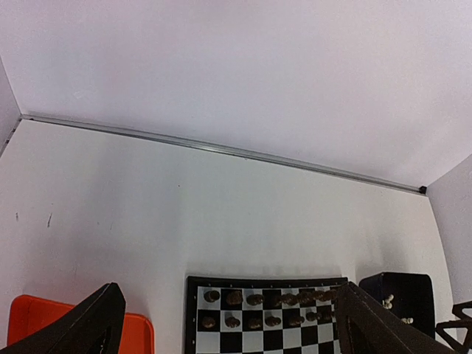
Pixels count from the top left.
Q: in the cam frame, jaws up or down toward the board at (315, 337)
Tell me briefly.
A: Down.
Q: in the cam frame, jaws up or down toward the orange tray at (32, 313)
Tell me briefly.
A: Down.
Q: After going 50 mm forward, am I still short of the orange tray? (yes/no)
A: yes
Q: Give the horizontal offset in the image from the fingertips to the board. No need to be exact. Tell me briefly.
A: Roughly 134 mm to the right for the board.
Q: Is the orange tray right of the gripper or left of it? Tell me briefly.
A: Left, I think.
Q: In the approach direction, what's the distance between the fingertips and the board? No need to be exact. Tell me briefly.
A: Looks like 118 mm.
